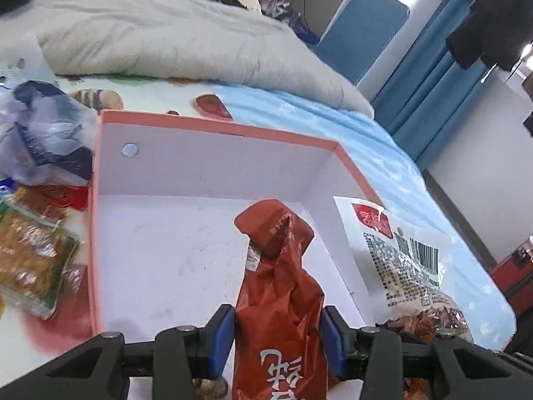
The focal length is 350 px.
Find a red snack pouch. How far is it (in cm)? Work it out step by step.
Position in the image: (280, 369)
Opposite edges: (236, 303), (322, 305)
Apparent span = √((322 − 236)² + (305 − 303)²) = 86 px
Real span ≈ 3.6 cm
Distance from the camera = focal length × real span ÷ apparent span = 350 × 3.6 ÷ 86 = 14.7 cm
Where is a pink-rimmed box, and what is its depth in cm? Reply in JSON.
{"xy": [173, 182], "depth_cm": 39.9}
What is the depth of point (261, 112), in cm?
64.5
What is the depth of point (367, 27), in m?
1.438
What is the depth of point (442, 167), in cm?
212.8
